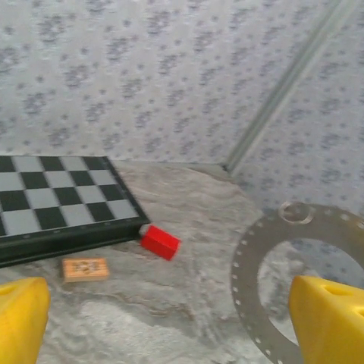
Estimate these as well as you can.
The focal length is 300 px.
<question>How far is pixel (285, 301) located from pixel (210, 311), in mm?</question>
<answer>182</answer>
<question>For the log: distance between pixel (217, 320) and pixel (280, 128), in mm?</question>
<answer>576</answer>
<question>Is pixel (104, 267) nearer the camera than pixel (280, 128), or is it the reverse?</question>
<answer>pixel (104, 267)</answer>
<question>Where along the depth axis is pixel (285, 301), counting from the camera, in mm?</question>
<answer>566</answer>
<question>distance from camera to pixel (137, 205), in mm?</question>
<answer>513</answer>
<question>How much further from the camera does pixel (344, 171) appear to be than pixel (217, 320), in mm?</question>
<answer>271</answer>
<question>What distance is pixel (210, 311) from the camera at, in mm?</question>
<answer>464</answer>
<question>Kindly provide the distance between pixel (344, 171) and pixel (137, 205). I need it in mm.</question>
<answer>517</answer>
